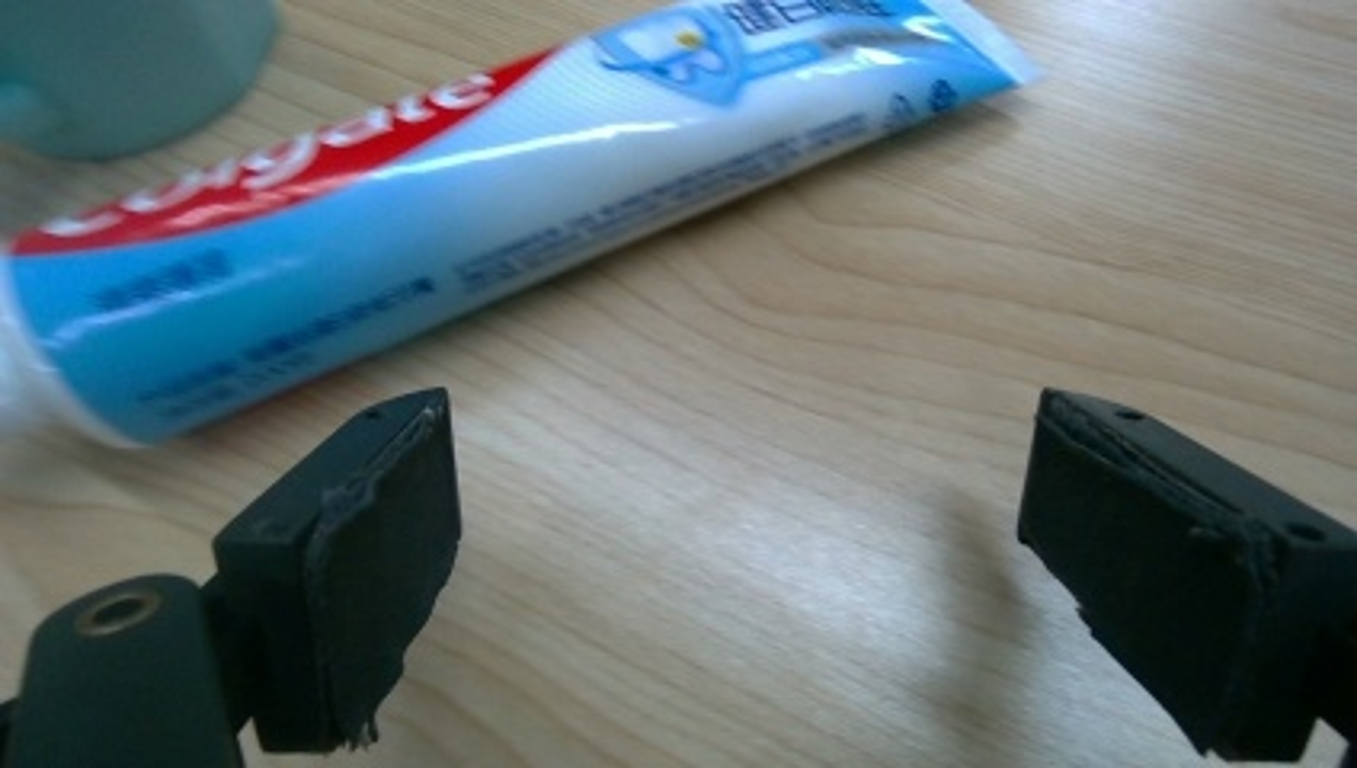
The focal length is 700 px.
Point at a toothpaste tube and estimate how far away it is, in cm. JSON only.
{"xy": [196, 296], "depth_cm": 10.3}
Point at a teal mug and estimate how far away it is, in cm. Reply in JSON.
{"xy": [120, 68], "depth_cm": 14.8}
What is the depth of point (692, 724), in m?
0.102
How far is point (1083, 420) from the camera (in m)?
0.079
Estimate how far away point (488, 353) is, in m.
0.133
